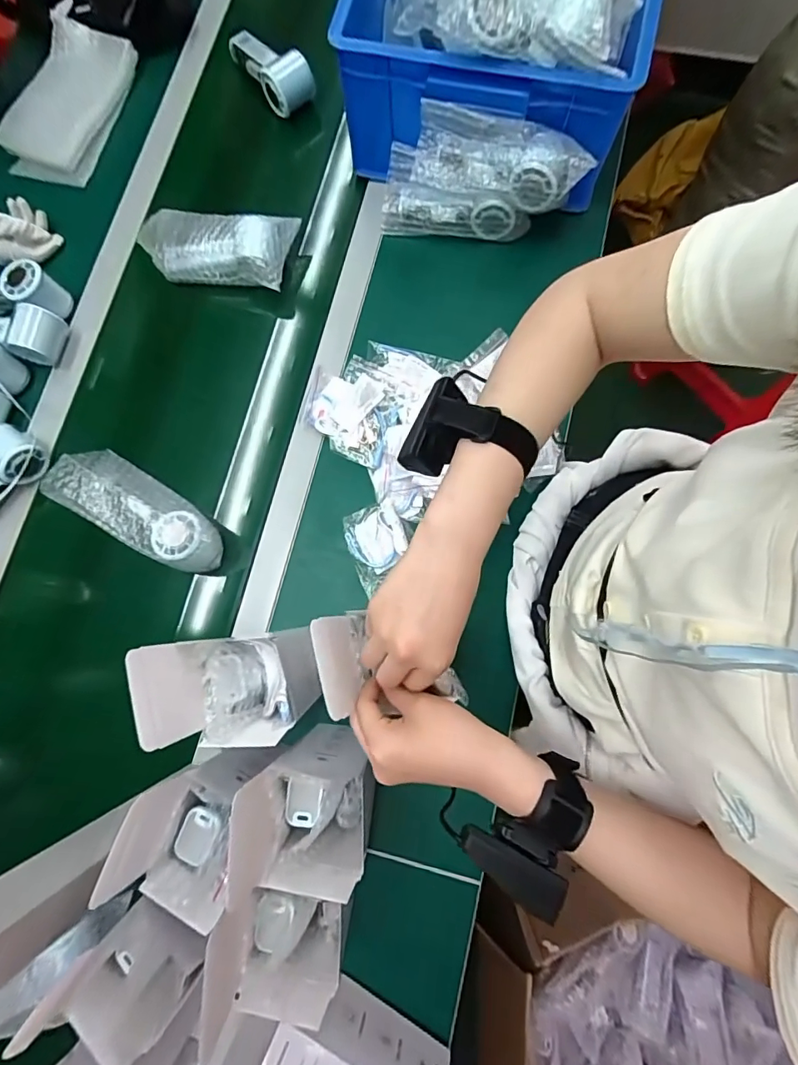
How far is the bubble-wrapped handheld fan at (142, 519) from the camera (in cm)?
55.1
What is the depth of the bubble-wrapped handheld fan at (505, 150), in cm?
55.9
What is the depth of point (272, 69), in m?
0.663
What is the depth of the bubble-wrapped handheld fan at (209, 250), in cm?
62.6
